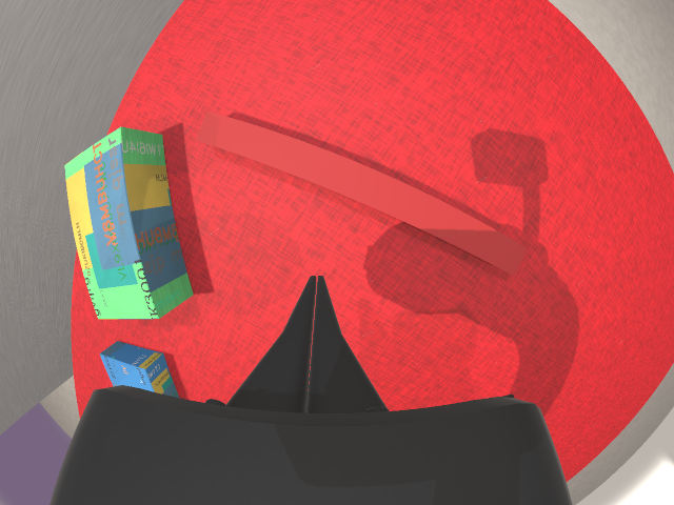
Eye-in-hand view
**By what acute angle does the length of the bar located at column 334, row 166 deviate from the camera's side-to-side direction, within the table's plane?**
23°.

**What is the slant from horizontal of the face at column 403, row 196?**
0°.

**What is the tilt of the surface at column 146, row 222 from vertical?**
0°.

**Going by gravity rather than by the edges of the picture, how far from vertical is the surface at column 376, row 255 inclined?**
90°.

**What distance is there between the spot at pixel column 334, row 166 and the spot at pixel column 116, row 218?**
0.163 metres.

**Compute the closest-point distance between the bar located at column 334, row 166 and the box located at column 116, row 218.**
0.050 metres.

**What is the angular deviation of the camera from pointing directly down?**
14°.

